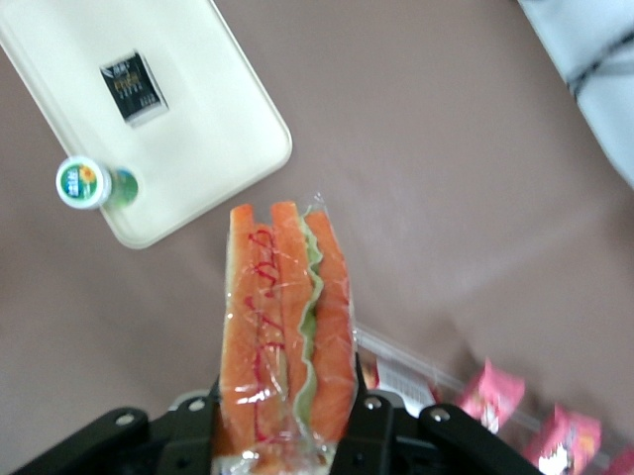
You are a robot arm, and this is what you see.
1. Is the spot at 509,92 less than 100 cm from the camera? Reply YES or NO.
YES
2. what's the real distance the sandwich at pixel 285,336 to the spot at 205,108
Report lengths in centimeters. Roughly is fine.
44 cm
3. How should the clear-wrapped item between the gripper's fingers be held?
Hold it gently but securely, since squeezing hard could crush the soft-looking contents or tear the wrapper.
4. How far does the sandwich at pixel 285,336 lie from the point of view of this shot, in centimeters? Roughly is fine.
12 cm
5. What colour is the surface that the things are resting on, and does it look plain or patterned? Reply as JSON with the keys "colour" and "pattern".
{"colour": "greyish brown", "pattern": "plain"}
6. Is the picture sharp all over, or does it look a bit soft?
It looks a bit soft, with little fine detail and small print that is hard to read.
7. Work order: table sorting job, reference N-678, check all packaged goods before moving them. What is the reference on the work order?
N-678
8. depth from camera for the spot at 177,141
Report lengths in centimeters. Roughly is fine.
50 cm
